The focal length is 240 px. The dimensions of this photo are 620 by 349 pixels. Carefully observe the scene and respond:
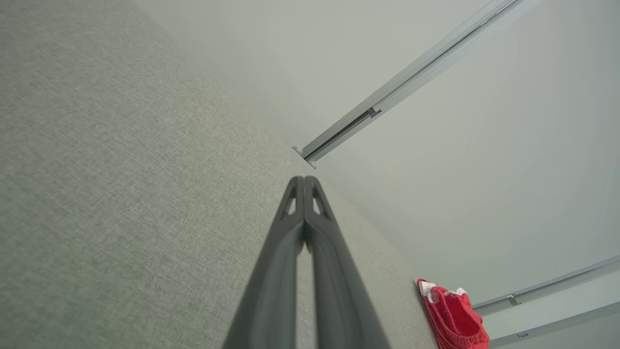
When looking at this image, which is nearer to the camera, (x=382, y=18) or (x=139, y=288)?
(x=139, y=288)

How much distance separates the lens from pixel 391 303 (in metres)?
0.367

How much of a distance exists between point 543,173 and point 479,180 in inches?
7.46

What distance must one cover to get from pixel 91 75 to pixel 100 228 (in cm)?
14.7

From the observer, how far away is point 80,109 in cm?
18.0

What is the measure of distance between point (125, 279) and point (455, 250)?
108.9cm

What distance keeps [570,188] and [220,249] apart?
3.503ft

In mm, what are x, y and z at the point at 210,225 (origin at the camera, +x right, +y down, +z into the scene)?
(-85, 50, 208)

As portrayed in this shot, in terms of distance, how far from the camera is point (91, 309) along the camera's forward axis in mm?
125

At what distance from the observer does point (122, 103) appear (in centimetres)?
21.4

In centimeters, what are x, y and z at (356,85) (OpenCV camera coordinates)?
(13.5, -23.1, 66.7)

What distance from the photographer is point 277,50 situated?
25.40 inches

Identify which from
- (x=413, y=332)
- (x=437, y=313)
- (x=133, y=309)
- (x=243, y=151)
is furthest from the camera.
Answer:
(x=437, y=313)

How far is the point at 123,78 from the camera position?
23.2 centimetres

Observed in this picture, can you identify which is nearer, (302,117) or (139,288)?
(139,288)

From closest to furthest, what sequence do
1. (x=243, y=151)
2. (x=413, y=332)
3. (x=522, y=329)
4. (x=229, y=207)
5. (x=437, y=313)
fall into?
(x=229, y=207), (x=243, y=151), (x=413, y=332), (x=437, y=313), (x=522, y=329)

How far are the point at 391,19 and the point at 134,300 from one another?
693 mm

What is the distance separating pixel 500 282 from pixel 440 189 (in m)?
0.599

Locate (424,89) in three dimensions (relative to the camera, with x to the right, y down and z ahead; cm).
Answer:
(31.8, -21.6, 65.1)

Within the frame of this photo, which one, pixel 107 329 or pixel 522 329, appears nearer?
pixel 107 329

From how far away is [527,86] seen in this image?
0.608m

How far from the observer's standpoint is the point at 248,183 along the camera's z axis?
0.278 meters

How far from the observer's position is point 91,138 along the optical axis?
17.4 centimetres
